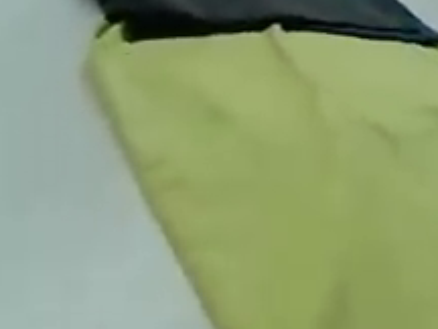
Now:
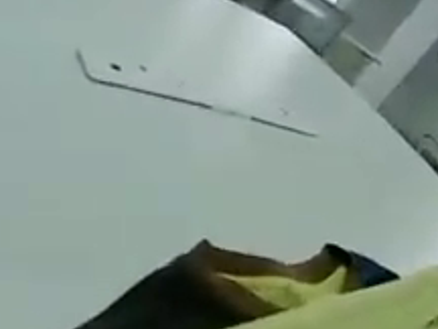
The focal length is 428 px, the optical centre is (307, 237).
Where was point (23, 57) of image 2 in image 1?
out of view
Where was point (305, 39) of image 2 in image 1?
out of view
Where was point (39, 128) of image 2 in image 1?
out of view
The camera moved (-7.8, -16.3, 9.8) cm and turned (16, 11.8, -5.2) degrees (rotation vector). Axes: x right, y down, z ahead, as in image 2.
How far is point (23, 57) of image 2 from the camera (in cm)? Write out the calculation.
In image 1: out of view, so can't triangulate
Depth ≈ 24.6 cm
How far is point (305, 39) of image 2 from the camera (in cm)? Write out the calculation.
In image 1: out of view, so can't triangulate
Depth ≈ 256.6 cm
